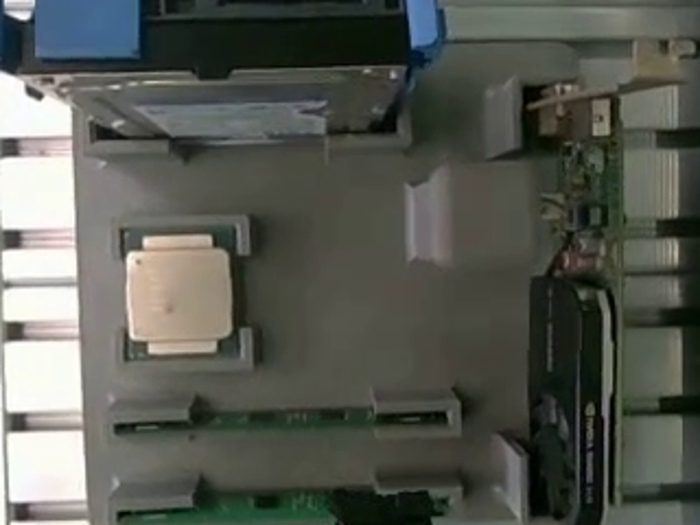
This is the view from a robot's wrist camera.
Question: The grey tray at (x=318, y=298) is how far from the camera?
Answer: 0.370 m.

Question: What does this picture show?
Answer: A top-down view of a grey holder with computer parts slotted into it, including a processor, green memory sticks, a drive with blue fittings and a circuit board with a black cover.

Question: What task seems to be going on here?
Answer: Sorting computer parts into a holder

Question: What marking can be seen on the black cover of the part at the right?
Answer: It has small, light-coloured lettering running along its length.

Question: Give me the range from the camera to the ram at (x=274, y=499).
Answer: 0.365 m.

